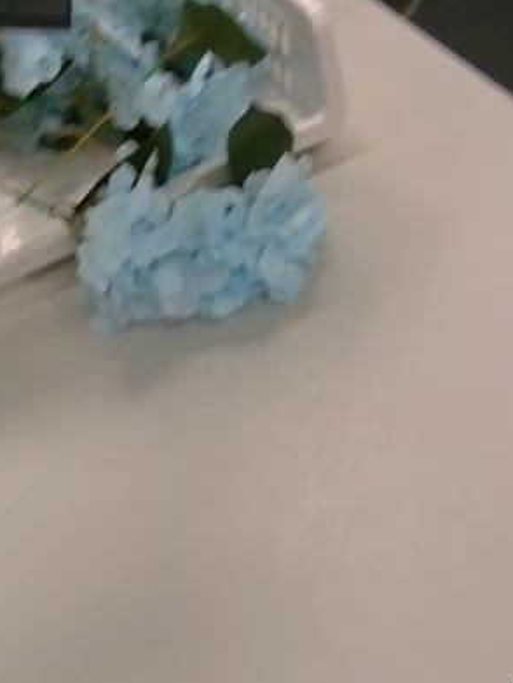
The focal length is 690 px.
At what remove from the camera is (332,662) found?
1.233ft

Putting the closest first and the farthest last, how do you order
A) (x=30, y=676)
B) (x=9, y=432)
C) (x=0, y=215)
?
(x=30, y=676) < (x=9, y=432) < (x=0, y=215)

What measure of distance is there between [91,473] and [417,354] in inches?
9.75

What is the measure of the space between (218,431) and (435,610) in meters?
0.18

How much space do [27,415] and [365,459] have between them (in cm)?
26.2

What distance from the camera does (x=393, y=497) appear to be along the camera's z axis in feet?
1.41

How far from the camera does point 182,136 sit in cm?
59.6

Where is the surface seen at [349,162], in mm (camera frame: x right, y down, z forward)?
(85, -164, 640)

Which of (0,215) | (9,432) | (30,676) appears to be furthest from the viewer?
(0,215)

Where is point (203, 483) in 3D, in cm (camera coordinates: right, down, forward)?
(-3.6, 9.6, 46.2)

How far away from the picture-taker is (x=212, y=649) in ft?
1.29

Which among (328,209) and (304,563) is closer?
(304,563)

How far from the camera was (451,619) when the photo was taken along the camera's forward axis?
0.38 meters

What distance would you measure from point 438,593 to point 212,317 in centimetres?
27.0

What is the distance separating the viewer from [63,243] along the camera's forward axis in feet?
1.95

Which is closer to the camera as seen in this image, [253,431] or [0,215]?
[253,431]

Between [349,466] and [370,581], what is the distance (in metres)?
0.08

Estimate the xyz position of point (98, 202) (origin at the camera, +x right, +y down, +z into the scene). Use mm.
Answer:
(-113, -99, 491)

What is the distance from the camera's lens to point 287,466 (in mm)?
458

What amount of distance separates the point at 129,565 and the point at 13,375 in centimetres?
20.6

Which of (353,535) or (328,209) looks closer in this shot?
(353,535)

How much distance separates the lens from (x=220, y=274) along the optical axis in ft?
1.67

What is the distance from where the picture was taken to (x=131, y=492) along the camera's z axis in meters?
0.47
